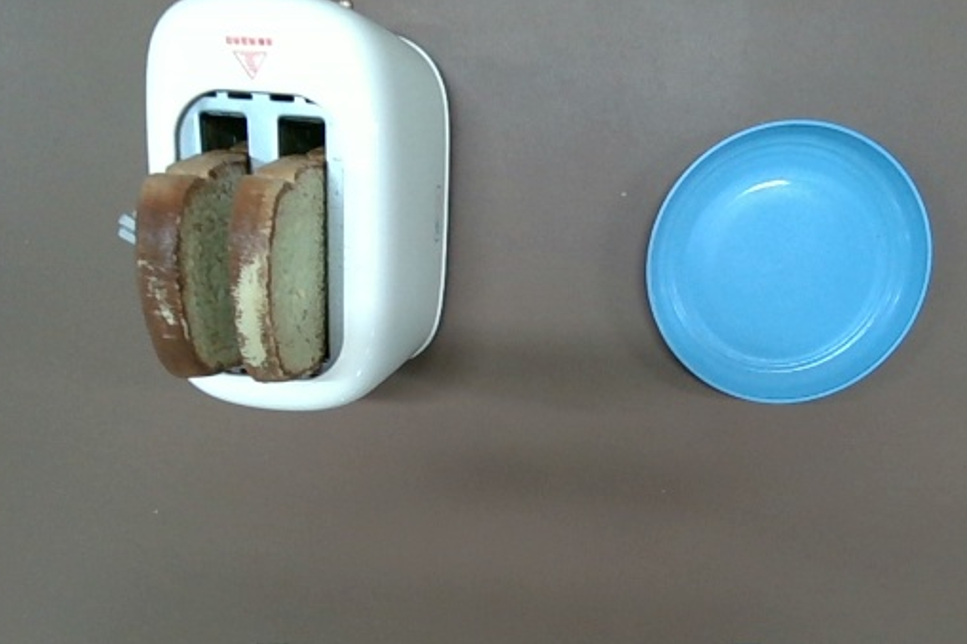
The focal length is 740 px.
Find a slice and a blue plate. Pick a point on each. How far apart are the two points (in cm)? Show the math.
Slice: pixel (276, 242), depth ≈ 33.3 cm
Blue plate: pixel (791, 242), depth ≈ 53.0 cm
Difference in the image plane ≈ 29.8 cm
Depth difference = 53.0 - 33.3 = 19.7 cm
Straight-line distance = sqrt(difference in the image plane^2 + depth difference^2) = sqrt(29.8^2 + 19.7^2) = 35.7 cm
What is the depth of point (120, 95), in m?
0.533
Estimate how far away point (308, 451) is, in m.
0.601
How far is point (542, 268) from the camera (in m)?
0.550
